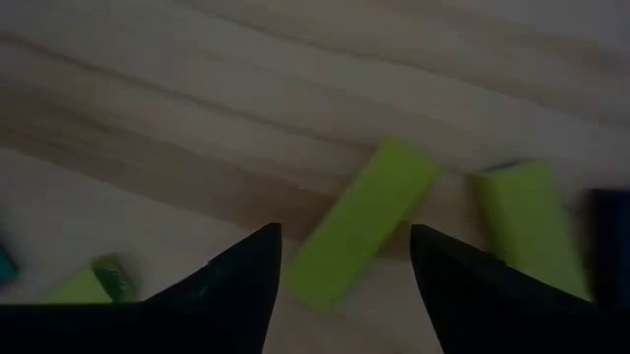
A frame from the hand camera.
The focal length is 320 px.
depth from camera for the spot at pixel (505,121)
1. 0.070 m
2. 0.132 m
2. 0.132 m
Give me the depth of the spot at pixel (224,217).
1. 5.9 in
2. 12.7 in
1. 5.9 in
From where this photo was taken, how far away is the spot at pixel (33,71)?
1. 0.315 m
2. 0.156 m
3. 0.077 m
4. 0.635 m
2. 0.156 m
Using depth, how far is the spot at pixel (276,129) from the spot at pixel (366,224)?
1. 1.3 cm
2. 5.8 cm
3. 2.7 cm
2. 5.8 cm
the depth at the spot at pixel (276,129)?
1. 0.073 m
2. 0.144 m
2. 0.144 m
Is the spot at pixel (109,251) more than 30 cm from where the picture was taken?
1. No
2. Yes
1. No
